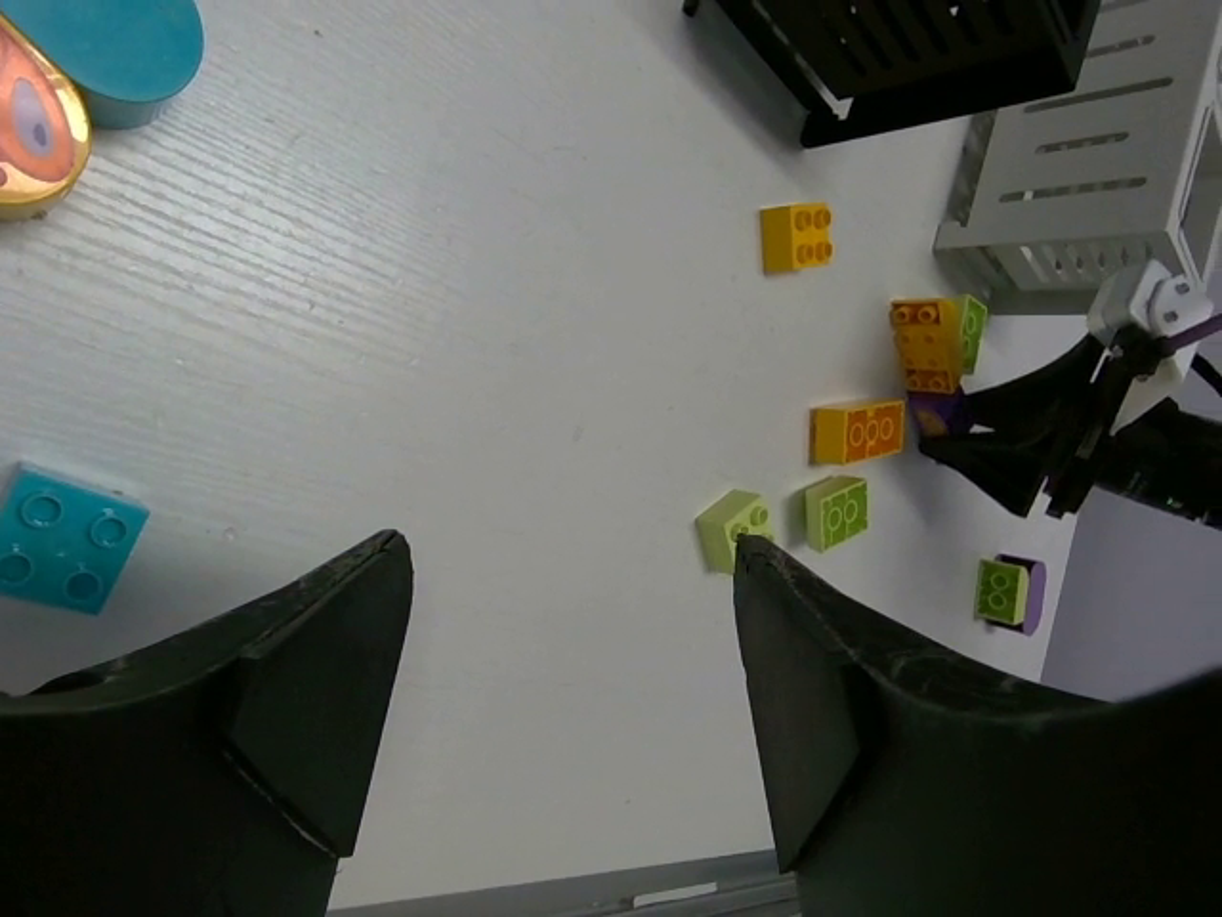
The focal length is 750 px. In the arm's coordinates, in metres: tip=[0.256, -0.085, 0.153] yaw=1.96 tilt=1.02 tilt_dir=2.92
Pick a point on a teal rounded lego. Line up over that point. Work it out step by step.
Teal rounded lego: pixel (128, 52)
Going straight down, the gripper lands at: (302, 480)
Error right in the picture: about -0.051 m
Error up in the picture: about 0.114 m
Picture right, in the arm's axes = (cos(yaw), sin(yaw)) = (cos(1.96), sin(1.96)) = (-0.379, 0.925)
Picture up, in the arm's axes = (-sin(yaw), cos(yaw)) = (-0.925, -0.379)
Move = error right * picture right + error up * picture up = -0.051 * (-0.379, 0.925) + 0.114 * (-0.925, -0.379) = (-0.086, -0.090) m
New position = tip + move = (0.256, -0.085) + (-0.086, -0.090) = (0.170, -0.175) m
Length of the move = sqrt((-0.086)^2 + (-0.090)^2) = 0.124 m
Lined up before moving (within 0.02 m)? 0.124 >= 0.02, so no
